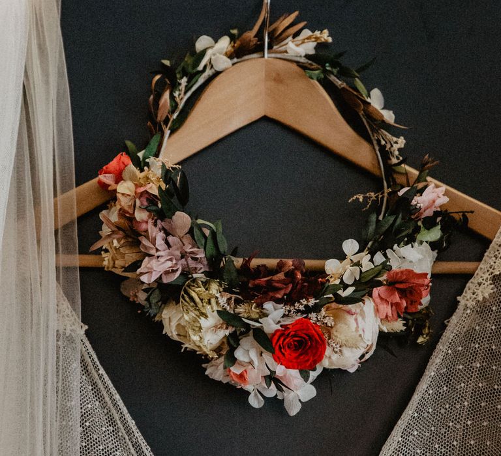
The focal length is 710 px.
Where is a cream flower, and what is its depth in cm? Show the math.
Pixel: (350, 335)
Edges: (338, 368), (366, 298)
Span in pixels = sqrt((366 - 338)**2 + (368 - 298)**2) = 75 px
Physical span ~ 6.7 cm
Distance from the camera = focal length * physical span / span in pixels = 710 * 6.7 / 75 = 63.4 cm
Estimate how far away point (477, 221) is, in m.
0.68
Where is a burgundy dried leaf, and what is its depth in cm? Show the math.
Pixel: (164, 105)
Edges: (159, 122), (168, 86)
Span in pixels = sqrt((168 - 159)**2 + (122 - 86)**2) = 37 px
Physical span ~ 3.5 cm
Distance from the camera = focal length * physical span / span in pixels = 710 * 3.5 / 37 = 67.2 cm
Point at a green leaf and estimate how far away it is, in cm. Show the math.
Pixel: (220, 238)
Edges: (217, 221), (224, 254)
Span in pixels = sqrt((224 - 217)**2 + (254 - 221)**2) = 34 px
Physical span ~ 3.0 cm
Distance from the camera = focal length * physical span / span in pixels = 710 * 3.0 / 34 = 62.6 cm
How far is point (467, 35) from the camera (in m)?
0.71
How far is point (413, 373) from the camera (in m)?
0.70
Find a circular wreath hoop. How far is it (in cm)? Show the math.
Pixel: (290, 296)
Edges: (150, 98), (375, 345)
Span in pixels = sqrt((375 - 150)**2 + (345 - 98)**2) = 334 px
Physical span ~ 30.1 cm
Distance from the camera = focal length * physical span / span in pixels = 710 * 30.1 / 334 = 64.0 cm
